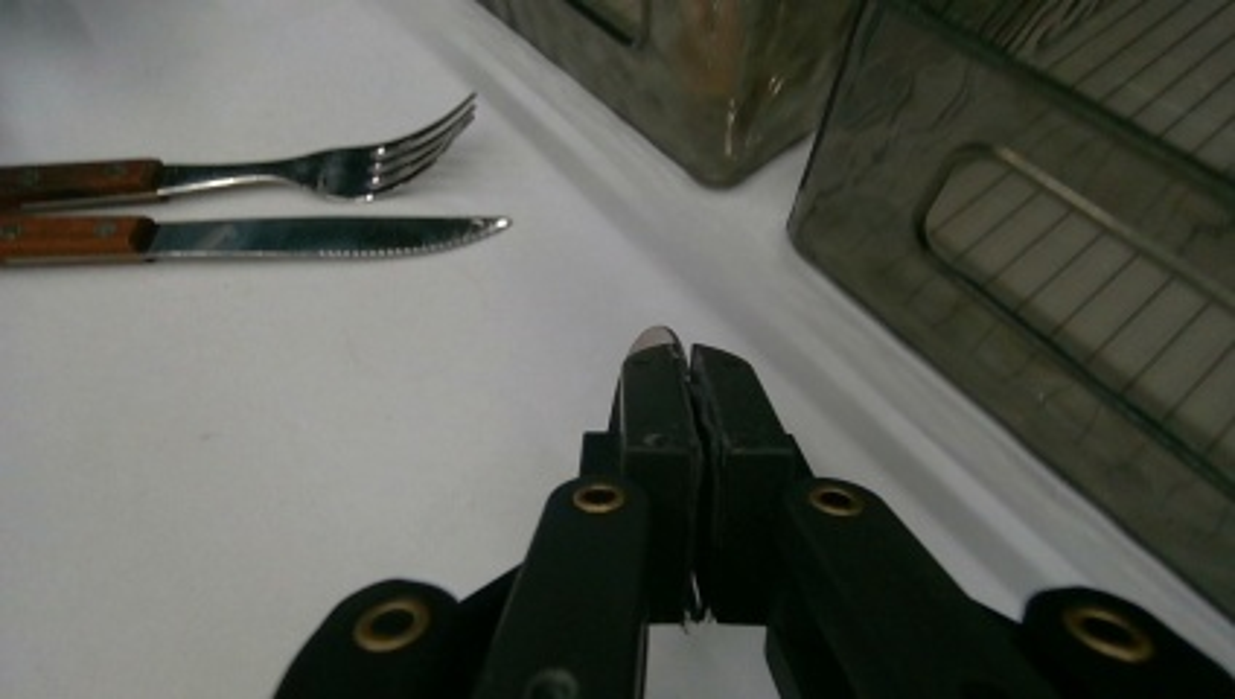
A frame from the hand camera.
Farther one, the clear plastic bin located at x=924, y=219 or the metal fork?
The metal fork is the more distant one.
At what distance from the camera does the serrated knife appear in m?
Close to 0.184 m.
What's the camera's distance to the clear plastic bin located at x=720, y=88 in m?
That's 0.164 m.
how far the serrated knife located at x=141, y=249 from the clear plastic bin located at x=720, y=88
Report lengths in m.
0.172 m
